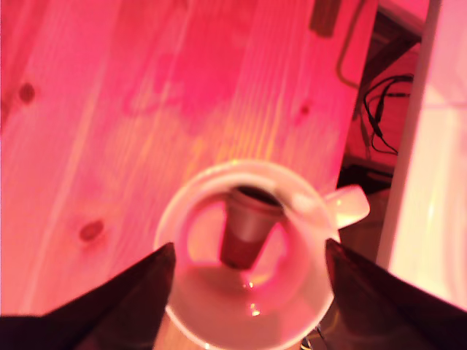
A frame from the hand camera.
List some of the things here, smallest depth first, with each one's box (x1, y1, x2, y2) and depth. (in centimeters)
- small dark cup: [220, 186, 284, 270], 19.3 cm
- black cable: [363, 74, 413, 155], 114.9 cm

